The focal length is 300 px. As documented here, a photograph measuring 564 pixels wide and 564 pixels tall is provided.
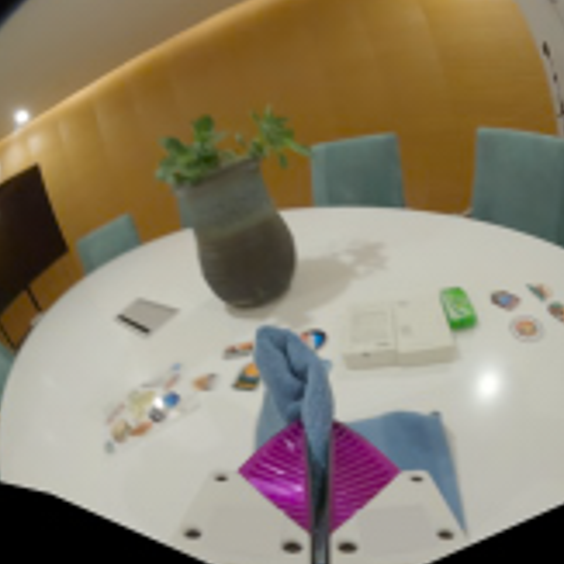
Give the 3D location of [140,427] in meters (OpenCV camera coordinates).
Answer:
(-0.245, 0.233, 0.422)

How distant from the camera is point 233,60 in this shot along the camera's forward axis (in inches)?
93.63

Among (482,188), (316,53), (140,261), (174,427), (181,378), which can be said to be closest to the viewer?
(174,427)

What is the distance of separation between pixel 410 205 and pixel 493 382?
2.434 meters

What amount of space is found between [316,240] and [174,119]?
2853 mm

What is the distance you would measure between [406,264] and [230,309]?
1.285ft

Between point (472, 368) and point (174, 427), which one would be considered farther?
point (174, 427)

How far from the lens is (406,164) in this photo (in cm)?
225.7

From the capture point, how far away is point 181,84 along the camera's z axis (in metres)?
2.583

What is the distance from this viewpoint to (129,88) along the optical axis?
8.438ft

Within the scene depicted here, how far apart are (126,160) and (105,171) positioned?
1.041ft

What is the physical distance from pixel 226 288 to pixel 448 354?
41.0 centimetres

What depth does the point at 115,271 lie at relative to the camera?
4.810 feet

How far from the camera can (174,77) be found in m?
2.542

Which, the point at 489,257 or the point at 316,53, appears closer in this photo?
the point at 489,257

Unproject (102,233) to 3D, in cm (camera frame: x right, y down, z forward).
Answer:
(-127.4, -36.1, 183.3)

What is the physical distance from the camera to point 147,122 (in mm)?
2795

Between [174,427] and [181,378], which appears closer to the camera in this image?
[174,427]

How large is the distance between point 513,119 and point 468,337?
2130mm

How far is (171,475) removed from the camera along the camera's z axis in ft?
1.065

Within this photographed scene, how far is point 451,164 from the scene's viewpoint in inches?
78.79

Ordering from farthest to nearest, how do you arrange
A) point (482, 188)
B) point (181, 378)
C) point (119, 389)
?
point (482, 188) → point (119, 389) → point (181, 378)

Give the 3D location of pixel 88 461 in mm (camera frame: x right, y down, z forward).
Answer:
(-359, 300, 373)
